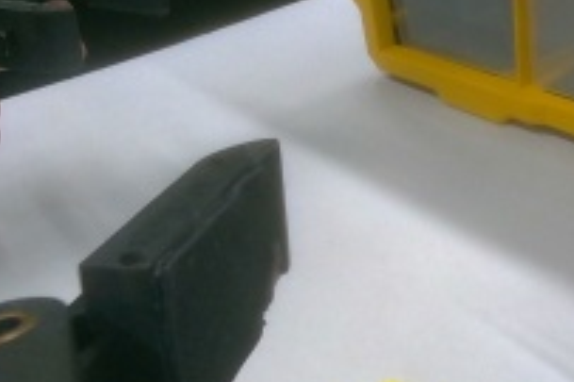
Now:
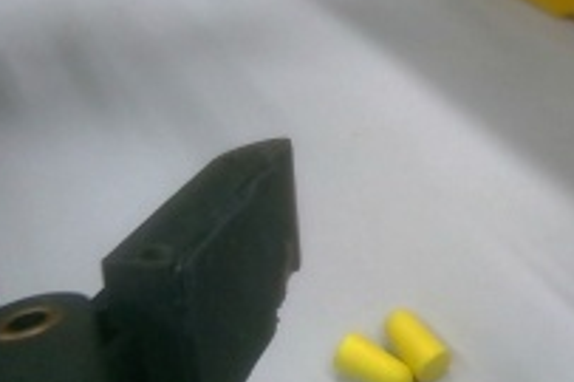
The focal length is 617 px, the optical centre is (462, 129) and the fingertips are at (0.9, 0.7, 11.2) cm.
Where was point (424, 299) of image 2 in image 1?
[408, 371]
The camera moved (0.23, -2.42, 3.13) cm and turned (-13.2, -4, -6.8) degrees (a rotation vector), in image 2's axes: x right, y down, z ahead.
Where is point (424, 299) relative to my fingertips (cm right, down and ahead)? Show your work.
Match in image 1: (408, 371)
Lens distortion: small
Without the rotation = (408, 371) rotated by (13.2, 4, 6.8) degrees = (435, 213)
Shift in y = 213 - 299 = -86 px
Pixels from centre = 213 - 129 = 84 px
Depth = (focal length * move down - pixels from centre * move ahead) / shift = (617 * (-2.42) - 84 * 3.13) / (-86) = (-1493.14 - 262.92) / (-86) = -1756.06 / (-86) = 20.4 cm
Right of the camera = (x - centre x) * depth / focal length = (424 - 462) * 20.4 / 617 = -1.3 cm
Down from the camera = (y - centre y) * depth / focal length = (299 - 129) * 20.4 / 617 = 5.6 cm
Offset = (right, down, depth) - fingertips = (-1.3, 5.6, 20.4) - (0.9, 0.7, 11.2) = (-2.2, 4.9, 9.2) cm
If I closed now, would that point be between the fingertips? no
